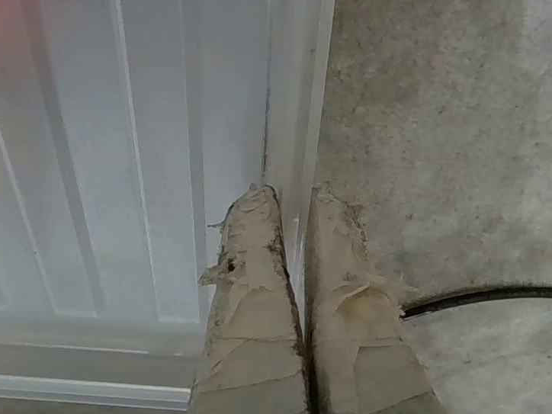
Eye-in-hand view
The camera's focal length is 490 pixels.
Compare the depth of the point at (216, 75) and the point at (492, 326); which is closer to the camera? The point at (216, 75)
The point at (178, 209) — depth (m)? 0.224 m
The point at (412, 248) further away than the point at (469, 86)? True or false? True
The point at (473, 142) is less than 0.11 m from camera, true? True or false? False
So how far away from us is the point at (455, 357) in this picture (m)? 0.322 m
